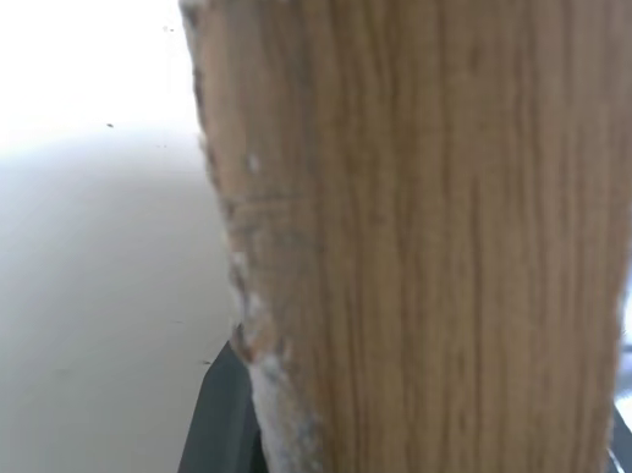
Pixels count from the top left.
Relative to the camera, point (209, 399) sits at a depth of 0.066 m.
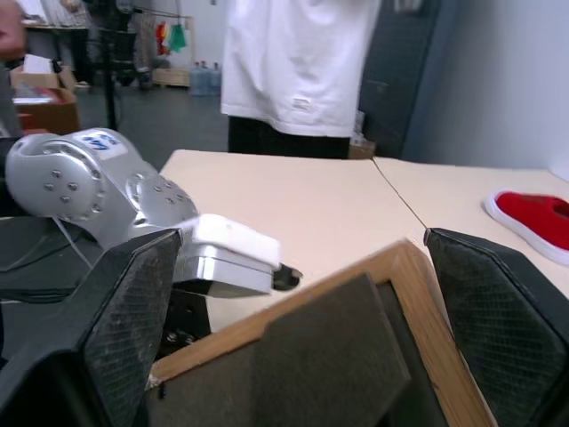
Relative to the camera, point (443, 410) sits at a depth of 0.080 m.
